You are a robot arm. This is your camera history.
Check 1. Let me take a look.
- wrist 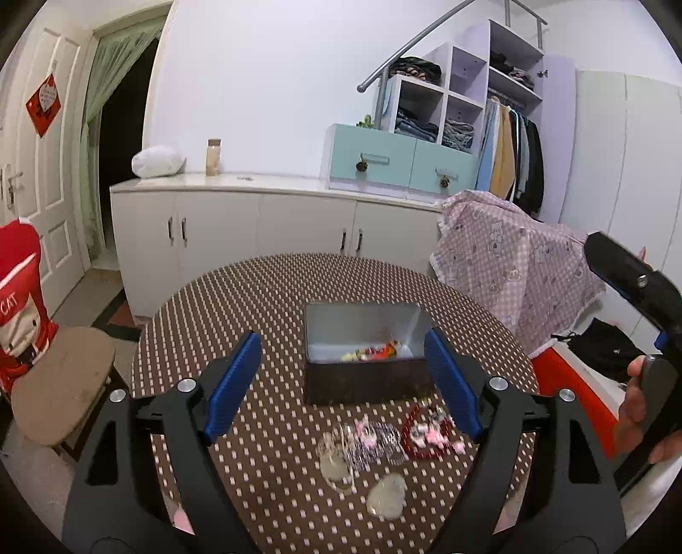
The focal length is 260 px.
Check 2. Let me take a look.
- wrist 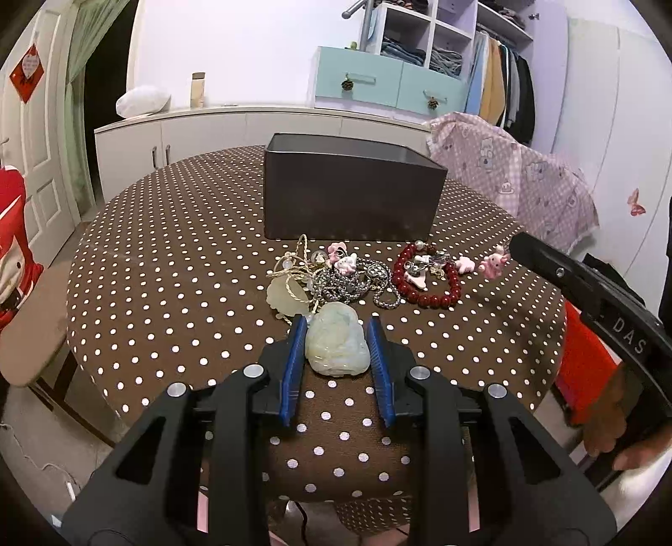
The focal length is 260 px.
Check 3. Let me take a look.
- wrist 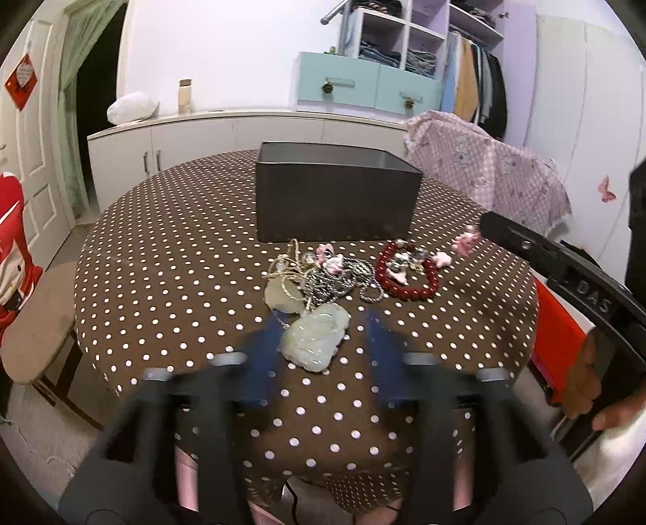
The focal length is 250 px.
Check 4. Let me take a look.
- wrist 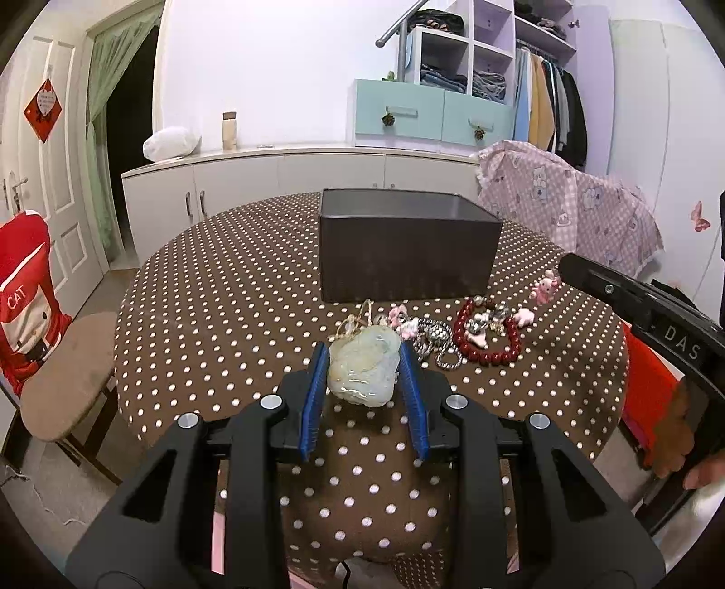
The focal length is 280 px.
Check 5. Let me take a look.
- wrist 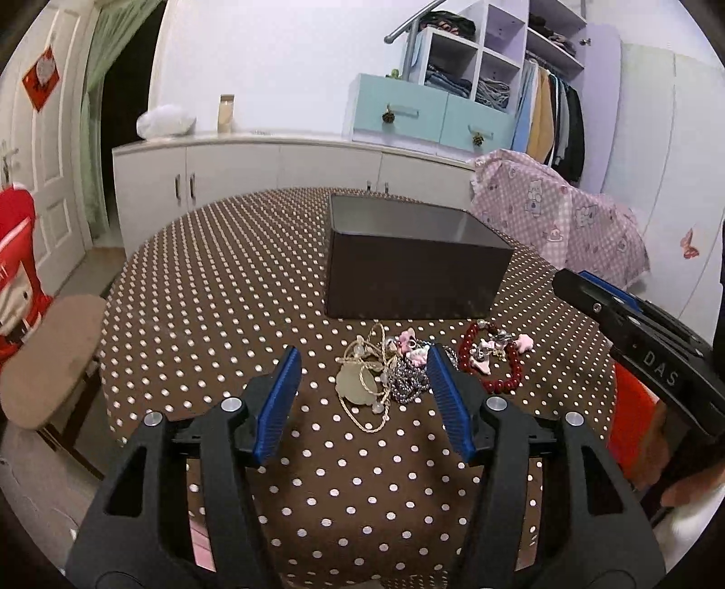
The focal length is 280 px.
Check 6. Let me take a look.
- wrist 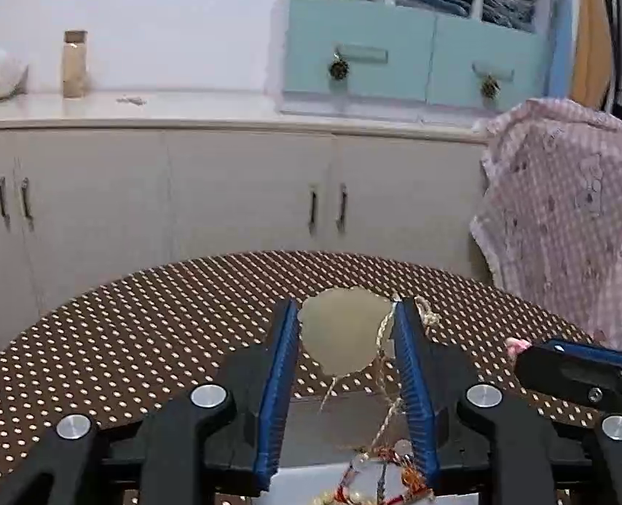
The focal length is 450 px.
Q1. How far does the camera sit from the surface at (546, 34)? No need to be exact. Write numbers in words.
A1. One thousand thirty-two millimetres.

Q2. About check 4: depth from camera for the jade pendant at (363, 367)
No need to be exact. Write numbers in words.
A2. One hundred nineteen millimetres.

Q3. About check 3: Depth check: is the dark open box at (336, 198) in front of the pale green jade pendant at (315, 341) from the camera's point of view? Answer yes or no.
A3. No.

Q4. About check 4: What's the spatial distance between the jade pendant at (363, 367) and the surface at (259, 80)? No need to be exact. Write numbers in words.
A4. One thousand five hundred thirty-five millimetres.

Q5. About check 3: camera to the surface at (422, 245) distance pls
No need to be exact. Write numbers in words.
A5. Two hundred thirty-one millimetres.

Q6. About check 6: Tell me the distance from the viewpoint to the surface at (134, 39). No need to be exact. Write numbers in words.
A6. One thousand one hundred eighty millimetres.

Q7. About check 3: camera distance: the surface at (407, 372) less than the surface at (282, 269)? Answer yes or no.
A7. Yes.

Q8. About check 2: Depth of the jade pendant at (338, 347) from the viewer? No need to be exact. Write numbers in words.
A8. One hundred six millimetres.

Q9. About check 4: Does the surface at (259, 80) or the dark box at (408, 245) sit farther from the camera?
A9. The surface at (259, 80).

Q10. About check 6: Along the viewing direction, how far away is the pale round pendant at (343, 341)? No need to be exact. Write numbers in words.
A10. One hundred twenty-six millimetres.

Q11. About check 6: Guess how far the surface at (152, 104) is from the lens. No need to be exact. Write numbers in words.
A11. One thousand fifty-nine millimetres.

